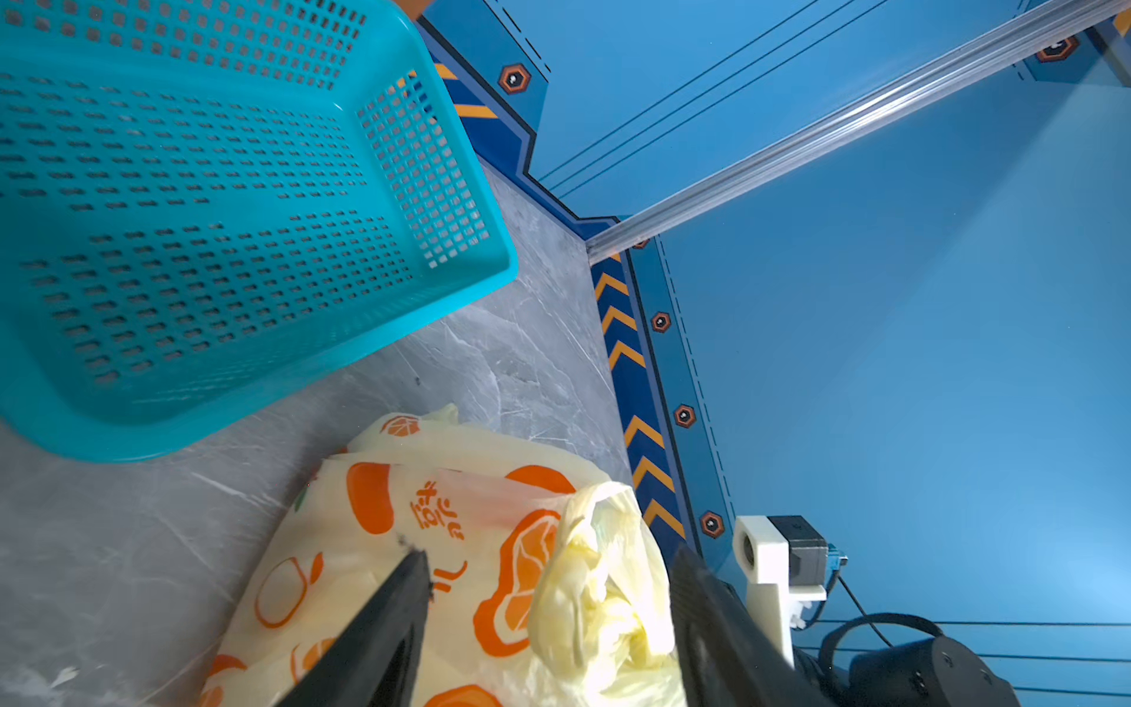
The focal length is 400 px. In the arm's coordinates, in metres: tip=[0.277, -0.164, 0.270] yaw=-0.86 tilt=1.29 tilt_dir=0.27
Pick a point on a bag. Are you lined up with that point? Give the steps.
Bag: pixel (433, 477)
Going straight down, the gripper lands at: (164, 601)
Gap right in the picture ~ 0.058 m
Gap up in the picture ~ 0.055 m
Picture right, in the arm's axes = (cos(yaw), sin(yaw)) = (cos(-0.86), sin(-0.86)) = (0.652, -0.758)
Picture up, in the arm's axes = (-sin(yaw), cos(yaw)) = (0.758, 0.652)
Move = gap right * picture right + gap up * picture up = 0.058 * (0.652, -0.758) + 0.055 * (0.758, 0.652) = (0.080, -0.008) m
Goal = tip + move = (0.277, -0.164) + (0.080, -0.008) = (0.357, -0.172) m
Length of the move = sqrt(0.080**2 + (-0.008)**2) = 0.080 m
Lined up (within 0.02 m)? 0.080 >= 0.02, so no
